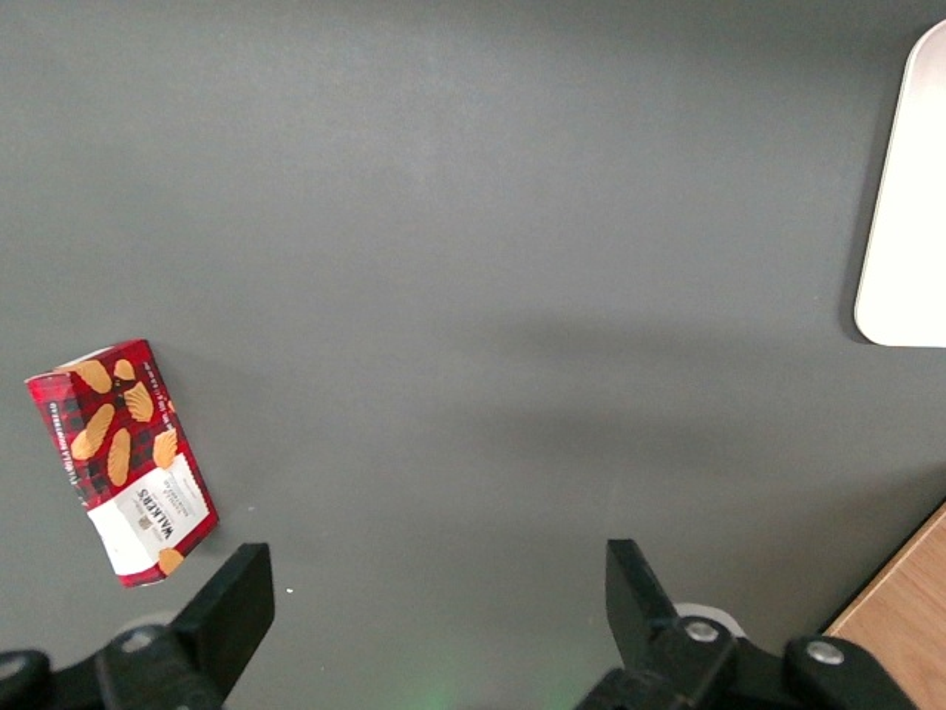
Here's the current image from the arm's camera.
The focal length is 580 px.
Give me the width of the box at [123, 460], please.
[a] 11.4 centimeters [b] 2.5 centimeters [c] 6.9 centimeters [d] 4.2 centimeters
[a]
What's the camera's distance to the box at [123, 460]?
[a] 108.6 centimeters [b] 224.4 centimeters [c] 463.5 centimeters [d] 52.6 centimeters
[d]
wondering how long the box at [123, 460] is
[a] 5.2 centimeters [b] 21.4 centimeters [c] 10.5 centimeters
[b]
